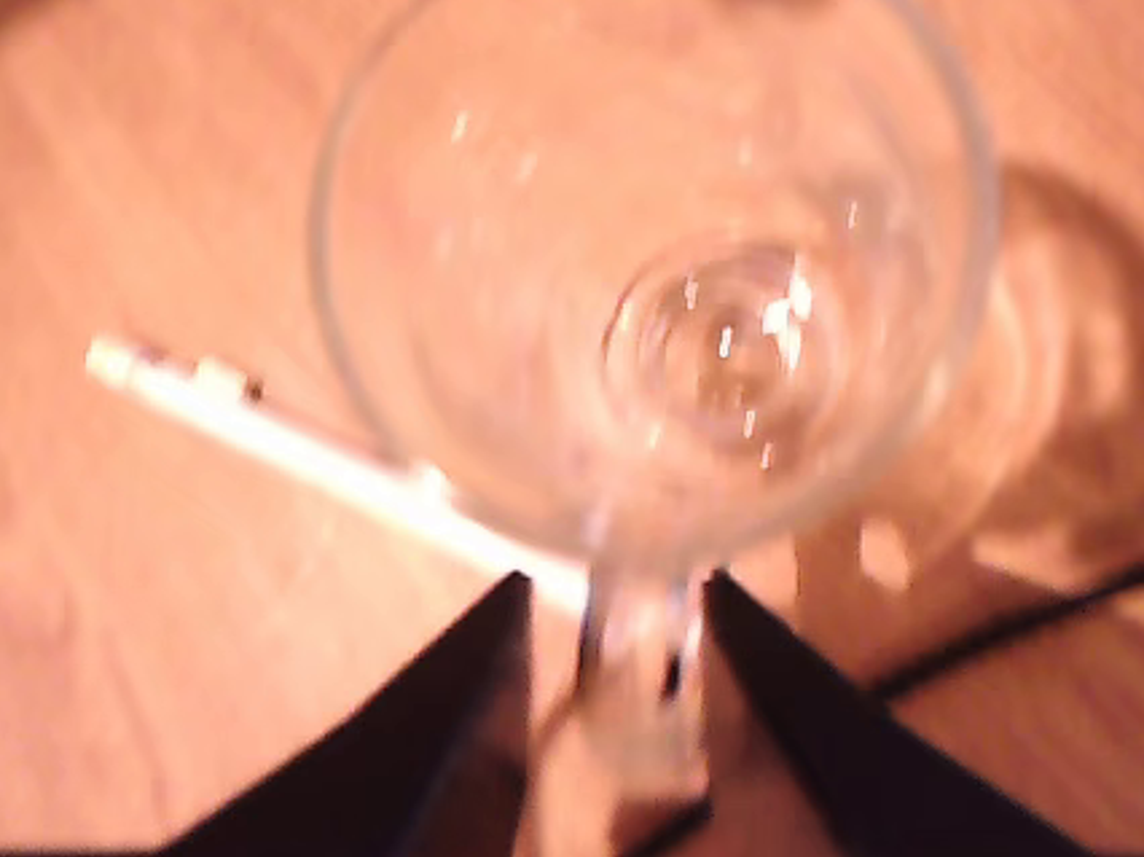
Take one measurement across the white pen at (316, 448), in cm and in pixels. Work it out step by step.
Physical size ≈ 10.9 cm
Edges: (96, 341), (586, 580)
Size in the image = √((586 − 96)² + (580 − 341)²) = 545 px
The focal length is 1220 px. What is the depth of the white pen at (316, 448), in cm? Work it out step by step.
Depth = focal length × physical size / size in the image = 1220 × 10.9 / 545 = 24.4 cm
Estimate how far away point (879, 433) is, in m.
0.211
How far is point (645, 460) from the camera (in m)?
0.220
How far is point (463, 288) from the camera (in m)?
0.232
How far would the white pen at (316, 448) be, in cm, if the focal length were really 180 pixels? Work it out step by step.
Depth = focal length × physical size / size in the image = 180 × 10.9 / 545 = 3.6 cm
